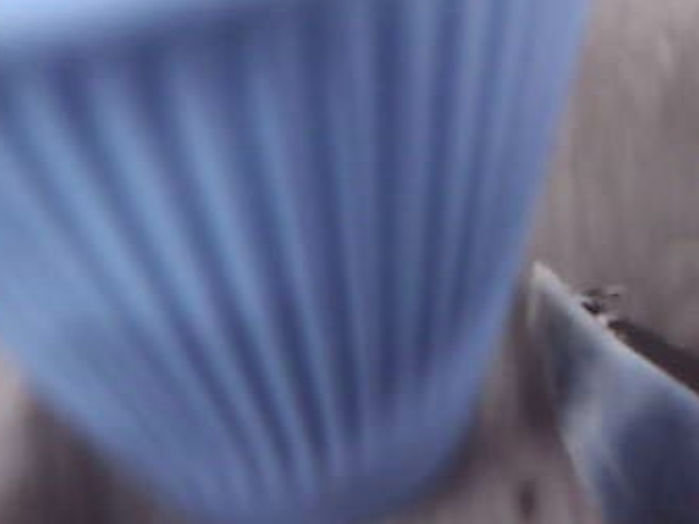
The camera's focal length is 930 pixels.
Give the depth of the cup located at <164, 90> relative to the camera. Roughly is fine.
Answer: approximately 0.05 metres
Camera frame question: should the TCP go up or down to point at the cup located at <164, 90>?
Answer: up
